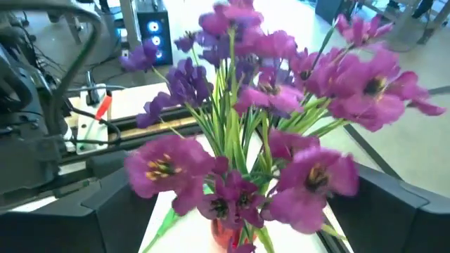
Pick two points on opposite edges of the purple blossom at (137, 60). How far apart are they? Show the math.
Physical span ≈ 2.8 cm
Opposite edges: (125, 68), (157, 48)
Span in pixels = √((157 − 125)² + (68 − 48)²) = 38 px
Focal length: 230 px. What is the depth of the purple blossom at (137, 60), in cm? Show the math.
Distance = focal length × physical span ÷ span in pixels = 230 × 2.8 ÷ 38 = 16.9 cm
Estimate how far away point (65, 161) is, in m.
0.375
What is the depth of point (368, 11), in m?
2.832
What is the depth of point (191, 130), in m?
0.445
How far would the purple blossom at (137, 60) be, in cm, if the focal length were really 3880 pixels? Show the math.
Distance = focal length × physical span ÷ span in pixels = 3880 × 2.8 ÷ 38 = 285.9 cm
